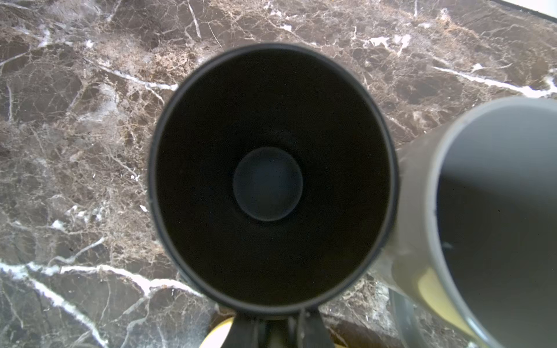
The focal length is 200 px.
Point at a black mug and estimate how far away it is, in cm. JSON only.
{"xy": [273, 169], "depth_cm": 15.7}
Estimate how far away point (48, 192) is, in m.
0.166
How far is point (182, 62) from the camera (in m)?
0.192
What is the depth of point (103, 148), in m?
0.174
